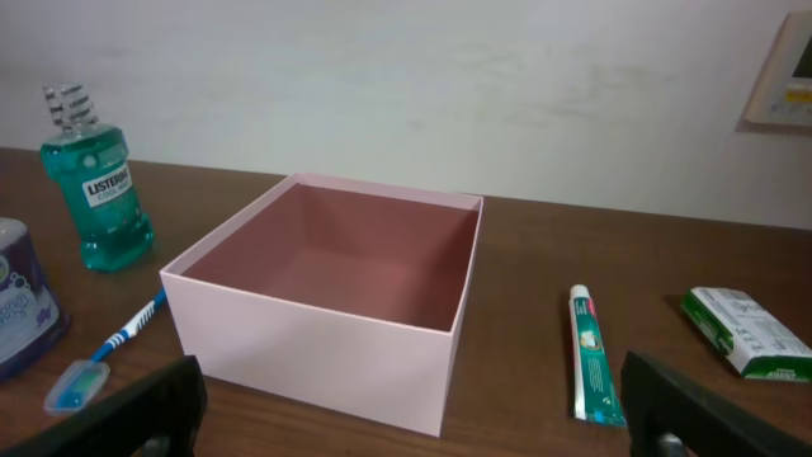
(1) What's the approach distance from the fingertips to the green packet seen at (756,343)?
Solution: The along-axis distance from the fingertips to the green packet seen at (756,343) works out to 18.5 cm.
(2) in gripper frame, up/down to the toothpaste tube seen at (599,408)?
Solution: Looking through the wrist camera, the vertical separation between the gripper's forward line and the toothpaste tube seen at (599,408) is 16.1 cm down.
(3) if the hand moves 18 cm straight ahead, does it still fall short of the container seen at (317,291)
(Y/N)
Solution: Y
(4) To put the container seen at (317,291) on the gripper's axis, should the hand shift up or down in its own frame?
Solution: In the end effector's frame, the vertical direction toward the container seen at (317,291) is down.
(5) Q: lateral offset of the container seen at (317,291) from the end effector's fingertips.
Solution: I need to move sideways to line up with the container seen at (317,291), and the move is 8.4 cm to the left.
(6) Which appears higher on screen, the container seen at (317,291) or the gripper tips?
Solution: In the camera image, the container seen at (317,291) appears higher than the gripper tips.
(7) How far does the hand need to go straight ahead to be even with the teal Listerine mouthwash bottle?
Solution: The gripper's remaining advance to be level with the teal Listerine mouthwash bottle is 28.4 cm.
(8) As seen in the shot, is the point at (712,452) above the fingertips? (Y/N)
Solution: N.
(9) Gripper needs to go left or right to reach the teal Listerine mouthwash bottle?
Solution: For alignment with the teal Listerine mouthwash bottle, the direction of travel is left.
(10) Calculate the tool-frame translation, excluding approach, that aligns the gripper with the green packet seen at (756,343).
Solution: The in-plane displacement from the gripper axis to the green packet seen at (756,343) amounts to 27.9 cm to the right and 14.6 cm down.
